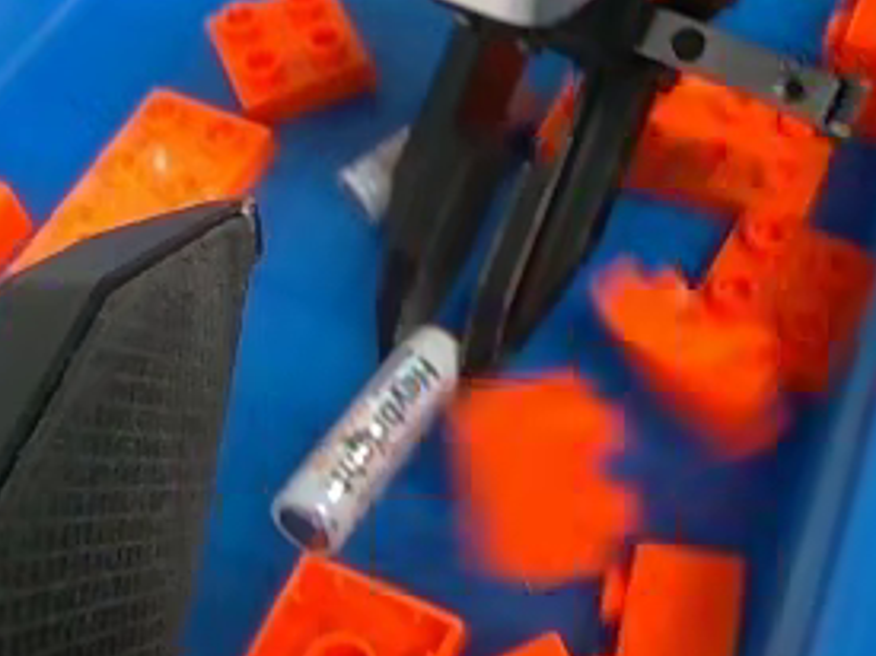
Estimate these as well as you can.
Do you know how wide the silver battery at (406, 393) is? I need it in metres.
0.013 meters.

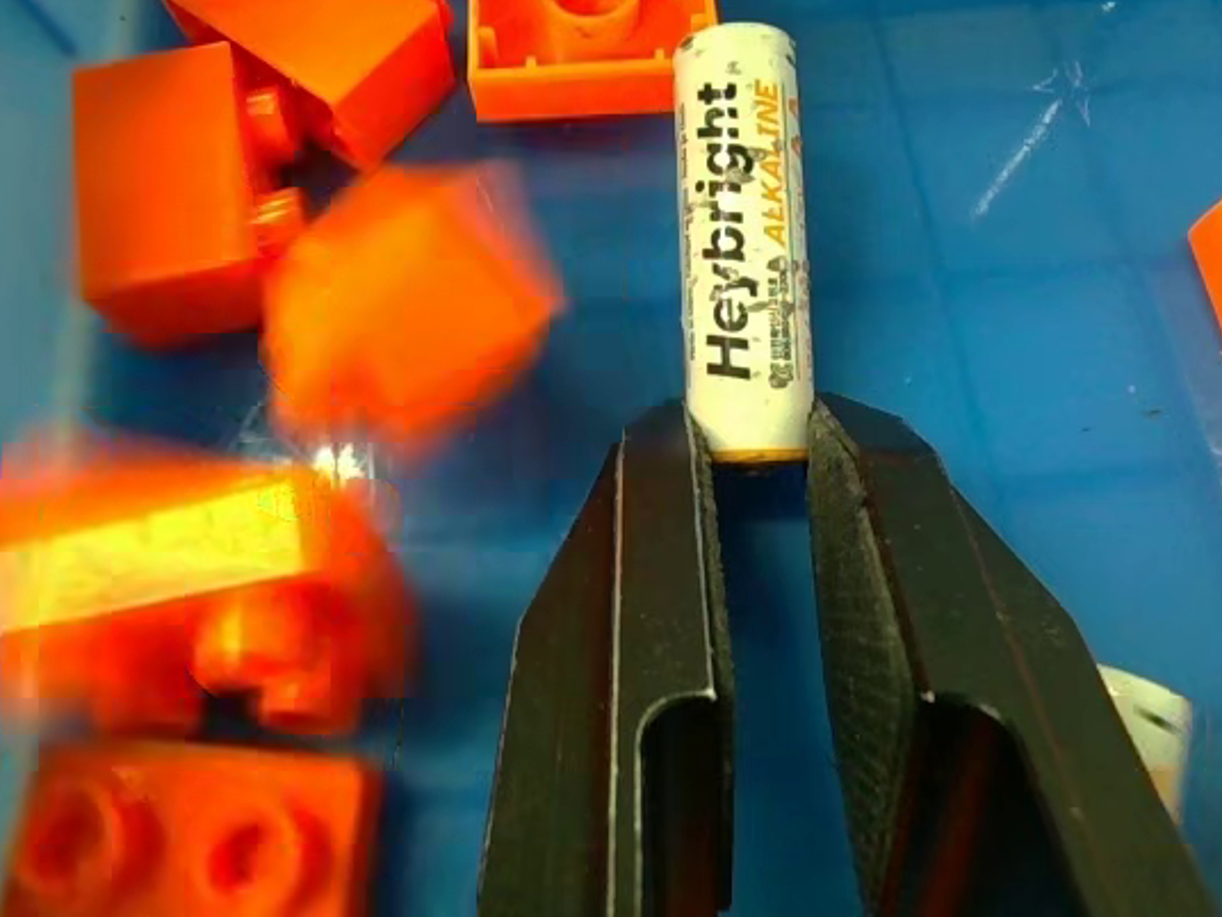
Do you know how wide the battery is? I need it in metres.
0.014 meters.

